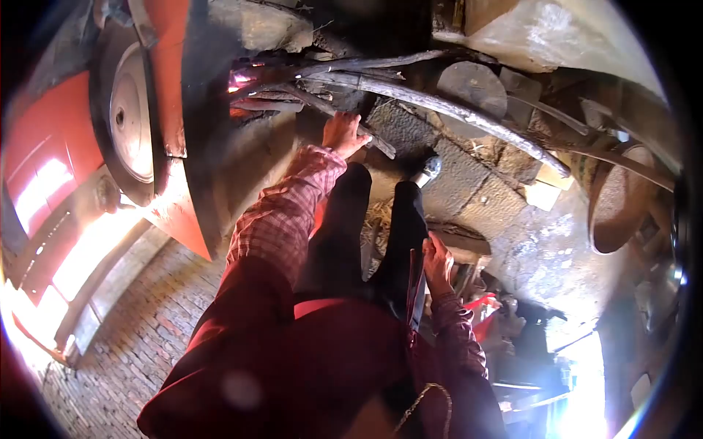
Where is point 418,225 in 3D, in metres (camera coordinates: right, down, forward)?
(0.239, -0.002, 0.692)

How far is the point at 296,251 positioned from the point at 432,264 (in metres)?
0.32

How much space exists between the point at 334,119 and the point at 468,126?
15.38 inches

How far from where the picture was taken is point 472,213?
3.156 feet

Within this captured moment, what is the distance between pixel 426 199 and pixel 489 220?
1.165ft

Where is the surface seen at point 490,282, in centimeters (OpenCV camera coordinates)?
(92.0, 35.4, 115.9)

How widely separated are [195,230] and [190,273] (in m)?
0.90

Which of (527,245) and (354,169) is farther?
(527,245)

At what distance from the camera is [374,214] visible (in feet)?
3.71

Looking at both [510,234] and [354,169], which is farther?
[510,234]

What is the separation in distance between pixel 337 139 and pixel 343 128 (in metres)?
0.03

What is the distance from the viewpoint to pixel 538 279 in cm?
102.5

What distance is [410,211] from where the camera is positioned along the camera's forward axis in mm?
734

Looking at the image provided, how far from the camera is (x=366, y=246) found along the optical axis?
1.17 m

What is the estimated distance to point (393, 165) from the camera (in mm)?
969

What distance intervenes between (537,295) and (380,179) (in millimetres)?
1371

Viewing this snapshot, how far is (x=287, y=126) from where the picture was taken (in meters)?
0.78

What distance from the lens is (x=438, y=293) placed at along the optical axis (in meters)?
0.43

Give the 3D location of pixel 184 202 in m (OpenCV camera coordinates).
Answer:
(-0.402, -0.058, 0.470)

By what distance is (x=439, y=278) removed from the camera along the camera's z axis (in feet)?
1.46
